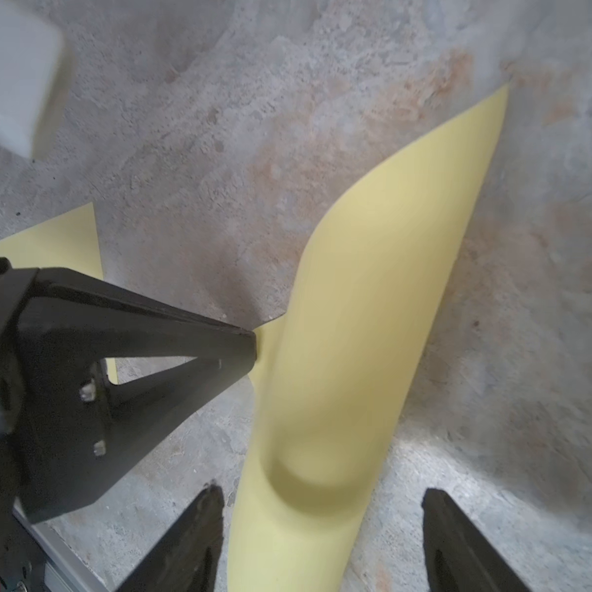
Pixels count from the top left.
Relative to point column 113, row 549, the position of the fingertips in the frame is higher.
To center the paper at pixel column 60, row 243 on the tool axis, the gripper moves 18.1 cm to the left and 2.6 cm up.
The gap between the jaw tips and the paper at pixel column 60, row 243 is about 24.3 cm.
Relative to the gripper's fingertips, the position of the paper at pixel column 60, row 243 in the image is higher.
